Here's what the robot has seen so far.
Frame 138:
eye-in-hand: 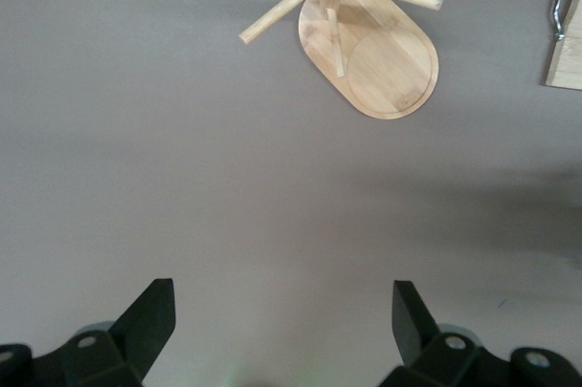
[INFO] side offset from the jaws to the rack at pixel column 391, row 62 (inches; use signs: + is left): -5.0
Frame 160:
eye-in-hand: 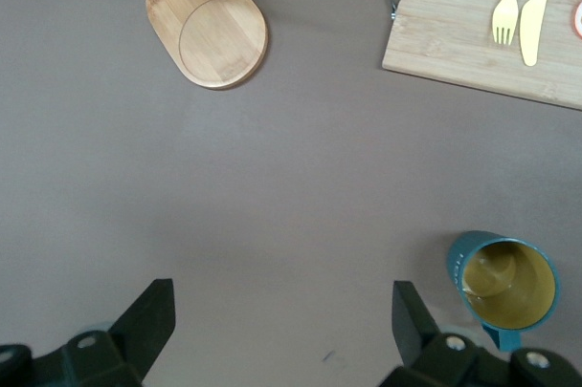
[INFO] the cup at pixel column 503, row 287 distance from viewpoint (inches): 16.2
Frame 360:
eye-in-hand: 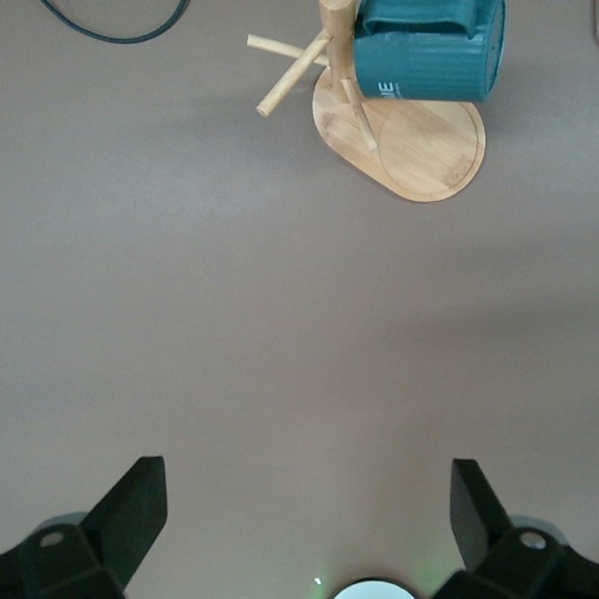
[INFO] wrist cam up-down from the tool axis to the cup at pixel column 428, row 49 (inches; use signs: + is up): 8.9
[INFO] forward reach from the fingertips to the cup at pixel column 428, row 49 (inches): 7.6
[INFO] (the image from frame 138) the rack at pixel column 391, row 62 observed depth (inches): 20.4
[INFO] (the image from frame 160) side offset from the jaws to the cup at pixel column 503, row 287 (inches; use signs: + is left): -9.1
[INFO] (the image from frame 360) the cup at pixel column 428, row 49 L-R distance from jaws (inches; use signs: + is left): -2.9
